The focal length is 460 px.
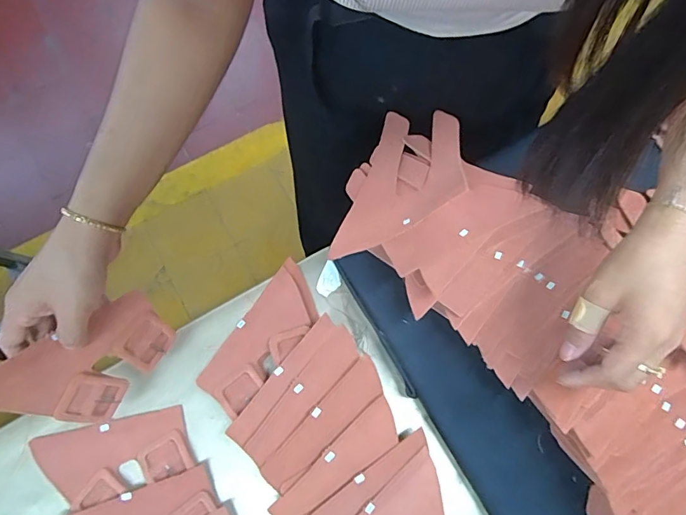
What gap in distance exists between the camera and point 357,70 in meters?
0.479

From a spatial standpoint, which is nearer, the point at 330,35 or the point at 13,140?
the point at 330,35

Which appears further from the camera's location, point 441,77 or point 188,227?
point 188,227

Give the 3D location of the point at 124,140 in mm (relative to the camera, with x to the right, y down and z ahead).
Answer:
(-171, -91, 362)

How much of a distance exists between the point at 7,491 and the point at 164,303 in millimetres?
793

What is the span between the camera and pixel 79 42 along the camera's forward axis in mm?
1603

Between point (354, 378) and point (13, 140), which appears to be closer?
point (354, 378)

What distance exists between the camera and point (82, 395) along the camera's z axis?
1.338ft

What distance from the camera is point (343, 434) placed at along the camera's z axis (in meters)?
0.434

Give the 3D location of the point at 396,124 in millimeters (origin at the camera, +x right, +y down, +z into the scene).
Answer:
(62, -154, 530)

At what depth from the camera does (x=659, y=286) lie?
31.0 cm

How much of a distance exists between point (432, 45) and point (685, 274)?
29.1cm

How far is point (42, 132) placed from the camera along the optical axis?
4.857 feet

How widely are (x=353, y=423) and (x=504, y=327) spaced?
168mm

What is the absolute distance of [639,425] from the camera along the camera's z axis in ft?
1.232

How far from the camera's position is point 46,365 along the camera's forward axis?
384 mm

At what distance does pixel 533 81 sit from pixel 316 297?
0.325 metres

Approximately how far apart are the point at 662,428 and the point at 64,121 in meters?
1.744

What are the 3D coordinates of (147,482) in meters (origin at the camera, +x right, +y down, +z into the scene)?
(-0.187, 0.216, 0.442)

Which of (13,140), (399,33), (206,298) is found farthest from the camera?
(13,140)

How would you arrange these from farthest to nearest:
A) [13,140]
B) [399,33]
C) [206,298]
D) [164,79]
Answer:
[13,140]
[206,298]
[399,33]
[164,79]

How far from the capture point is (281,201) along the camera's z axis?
135.5 cm

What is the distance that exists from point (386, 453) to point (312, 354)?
0.116m
